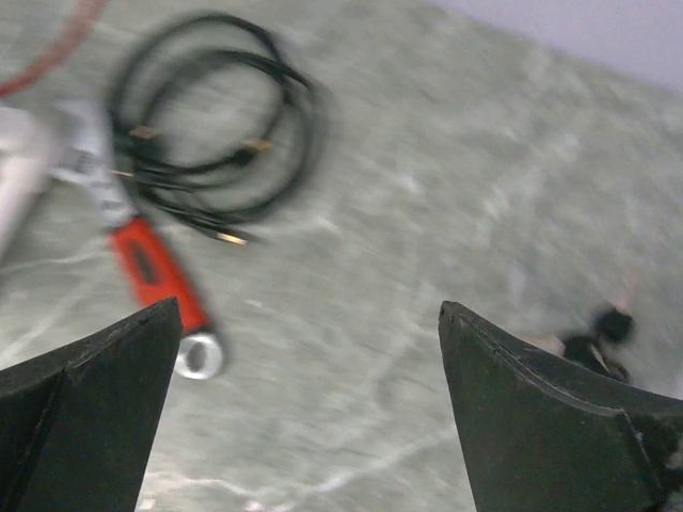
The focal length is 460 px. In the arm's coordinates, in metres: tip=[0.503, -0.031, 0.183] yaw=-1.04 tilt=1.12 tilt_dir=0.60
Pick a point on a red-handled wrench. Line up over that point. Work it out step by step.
Red-handled wrench: at (158, 277)
Where the gripper would land: (355, 342)
Gap right in the picture ≈ -0.139 m
Gap up in the picture ≈ 0.046 m
Picture right, in the arm's axes = (cos(yaw), sin(yaw)) = (cos(-1.04), sin(-1.04)) = (0.506, -0.862)
Picture up, in the arm's axes = (-sin(yaw), cos(yaw)) = (0.862, 0.506)
Move = gap right * picture right + gap up * picture up = -0.139 * (0.506, -0.862) + 0.046 * (0.862, 0.506) = (-0.031, 0.143) m
Goal = tip + move = (0.503, -0.031) + (-0.031, 0.143) = (0.472, 0.112) m
Length of the move = sqrt((-0.031)^2 + 0.143^2) = 0.146 m
Already lined up (within 0.02 m)? 0.146 >= 0.02, so no
